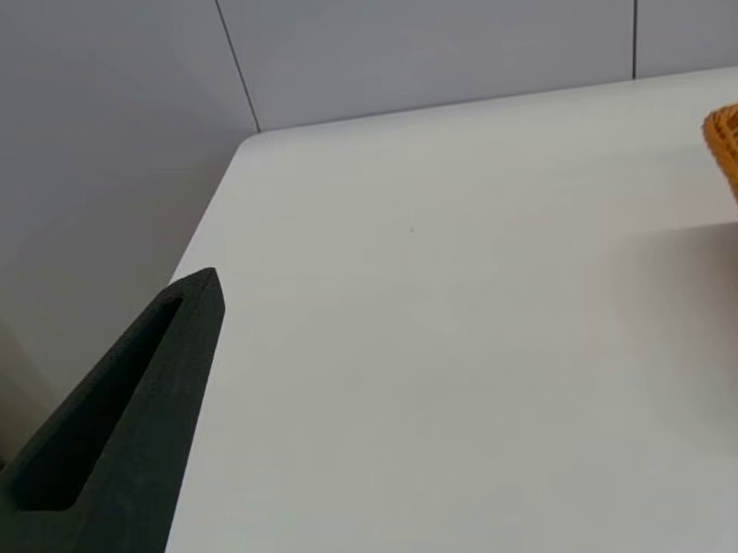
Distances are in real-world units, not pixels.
spatial distance the point at [241, 114] to the point at [606, 470]:
23 inches
the point at [697, 23] vs the point at [729, 305] nearer:
The point at [729, 305]
viewer distance to the point at [301, 476]:
15 inches
range the point at [697, 23] to the point at [301, 476]:
23 inches
